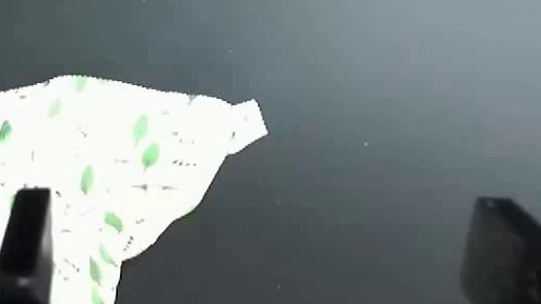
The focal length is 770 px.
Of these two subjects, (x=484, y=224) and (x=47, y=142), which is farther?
(x=47, y=142)

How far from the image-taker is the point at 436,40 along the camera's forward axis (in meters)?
0.54

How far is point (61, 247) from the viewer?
1.628 feet

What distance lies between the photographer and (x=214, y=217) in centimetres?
53.2

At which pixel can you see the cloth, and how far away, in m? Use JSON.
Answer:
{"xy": [94, 142], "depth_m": 0.510}

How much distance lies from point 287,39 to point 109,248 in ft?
0.60

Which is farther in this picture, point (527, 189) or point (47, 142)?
point (527, 189)

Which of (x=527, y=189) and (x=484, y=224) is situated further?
(x=527, y=189)

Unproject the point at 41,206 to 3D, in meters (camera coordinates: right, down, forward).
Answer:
(-0.043, 0.010, 0.141)

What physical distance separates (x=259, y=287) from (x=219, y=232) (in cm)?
4.6

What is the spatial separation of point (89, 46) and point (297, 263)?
20.5 cm

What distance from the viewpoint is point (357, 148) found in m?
0.54

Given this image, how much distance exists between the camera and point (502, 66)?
0.55 m

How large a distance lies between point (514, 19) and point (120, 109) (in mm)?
265

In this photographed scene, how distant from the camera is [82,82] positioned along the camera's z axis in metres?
0.51

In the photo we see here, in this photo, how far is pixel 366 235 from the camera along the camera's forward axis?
21.39 inches

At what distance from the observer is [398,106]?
540mm

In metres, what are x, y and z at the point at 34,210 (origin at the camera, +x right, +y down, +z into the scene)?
(-0.043, 0.011, 0.138)
